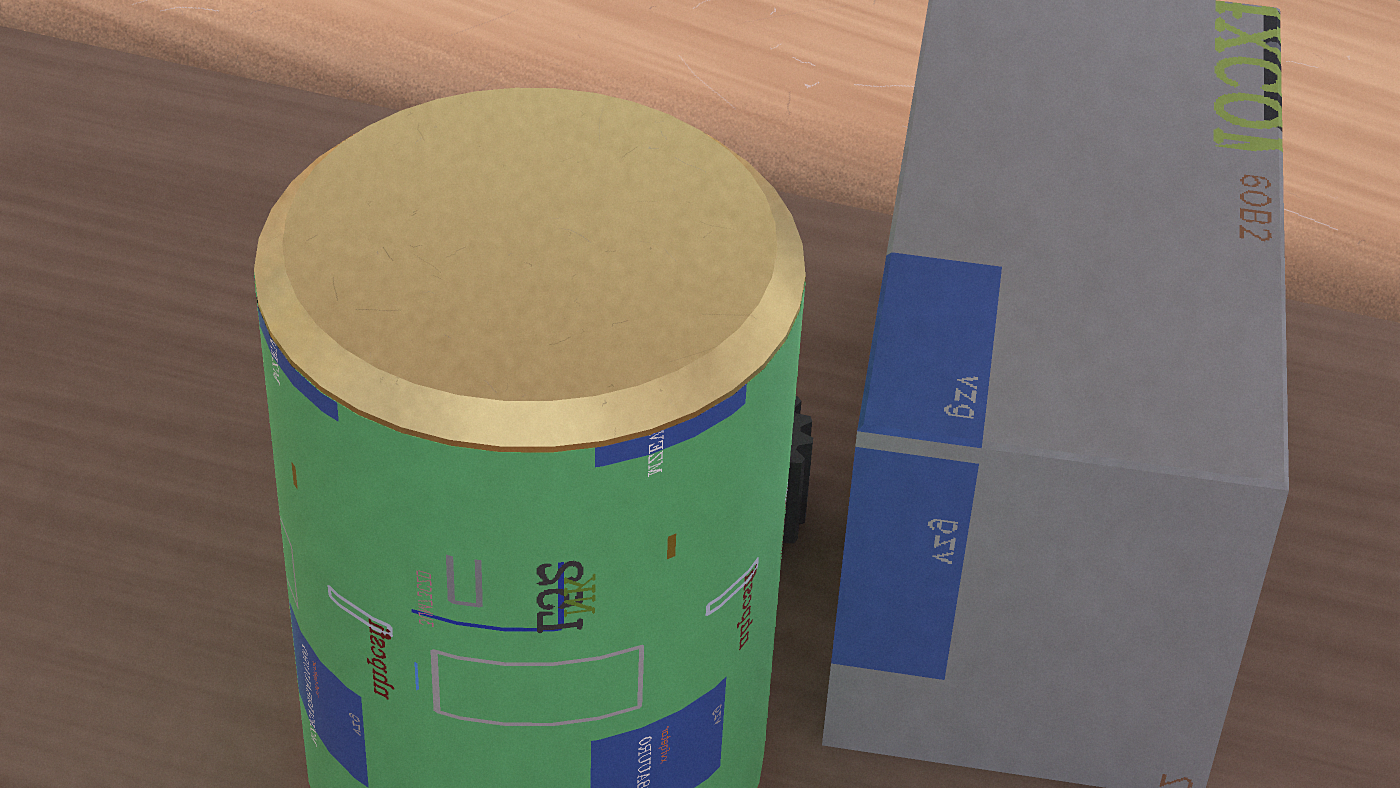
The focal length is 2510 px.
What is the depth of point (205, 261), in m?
0.499
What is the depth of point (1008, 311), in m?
0.385
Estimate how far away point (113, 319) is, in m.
0.485
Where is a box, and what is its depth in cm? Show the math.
Location: (1071, 395)
Opposite edges: (869, 361), (1287, 408)
Apparent span = sqrt((1287 - 869)^2 + (408 - 361)^2) = 421 px
Physical span ≈ 6.2 cm
Distance = focal length * physical span / apparent span = 2510 * 6.2 / 421 = 37.0 cm
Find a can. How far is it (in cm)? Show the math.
Location: (531, 445)
Opposite edges: (271, 438), (791, 438)
Apparent span = 791 - 271 = 520 px
Physical span ≈ 7.1 cm
Distance = focal length * physical span / apparent span = 2510 * 7.1 / 520 = 34.3 cm
